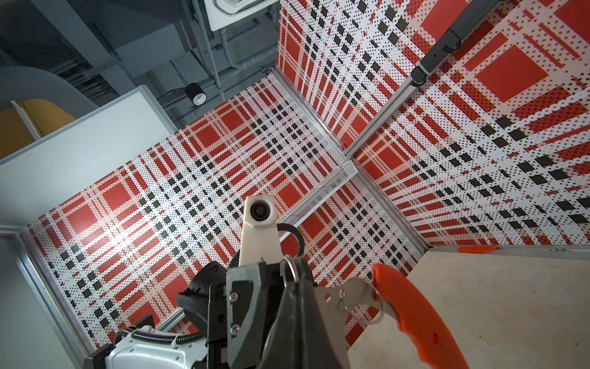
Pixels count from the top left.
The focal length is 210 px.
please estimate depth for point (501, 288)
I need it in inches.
about 17.7 in
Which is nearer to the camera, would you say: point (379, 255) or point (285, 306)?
point (285, 306)
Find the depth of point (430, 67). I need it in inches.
about 16.1 in
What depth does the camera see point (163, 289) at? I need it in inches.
about 26.6 in
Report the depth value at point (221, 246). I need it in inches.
about 28.9 in
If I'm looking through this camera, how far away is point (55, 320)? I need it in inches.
about 23.7 in
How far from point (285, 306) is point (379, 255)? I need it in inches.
about 32.7 in
